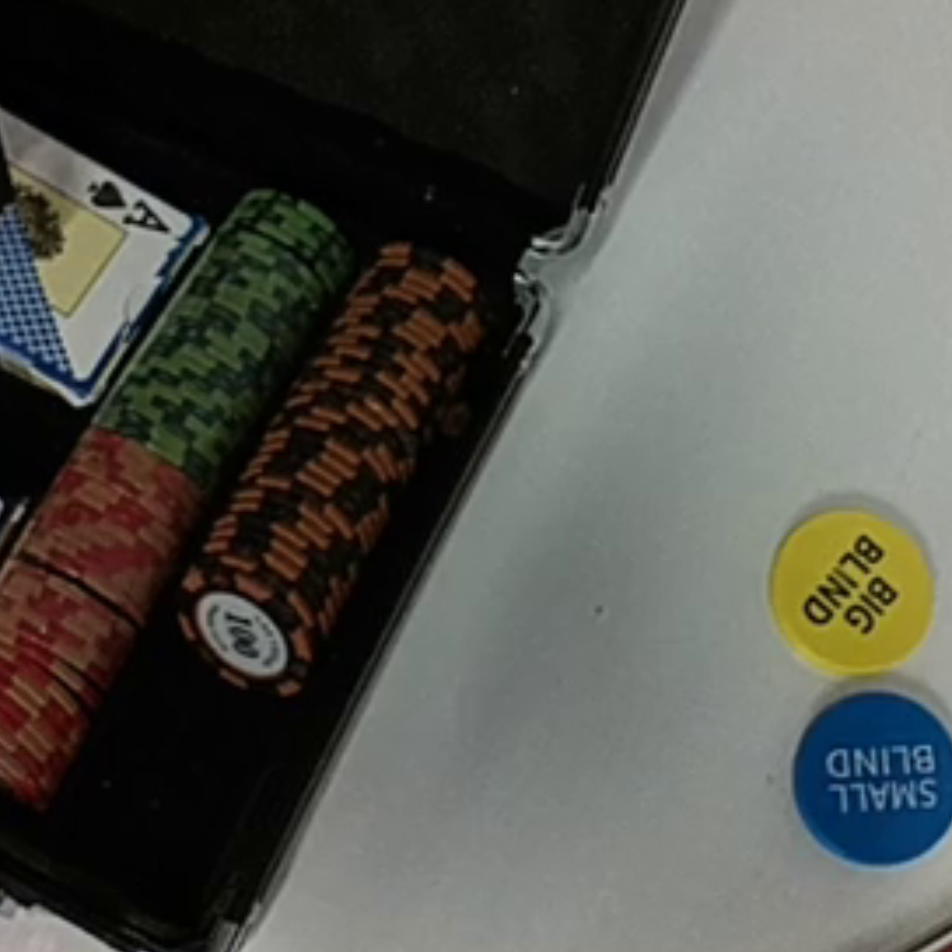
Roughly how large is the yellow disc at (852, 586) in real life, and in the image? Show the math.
Actual size: about 5.0 cm
Endpoints: (852, 509), (852, 673)
Size in the image = 673 - 509 = 164 px
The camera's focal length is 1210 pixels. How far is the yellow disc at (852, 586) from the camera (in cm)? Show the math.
Distance = focal length * actual size / size in the image = 1210 * 5.0 / 164 = 36.9 cm
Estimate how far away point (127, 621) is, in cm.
27.3
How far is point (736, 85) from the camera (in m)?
0.425
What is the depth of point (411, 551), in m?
0.297
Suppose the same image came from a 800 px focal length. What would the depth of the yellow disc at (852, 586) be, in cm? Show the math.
Distance = focal length * actual size / size in the image = 800 * 5.0 / 164 = 24.4 cm
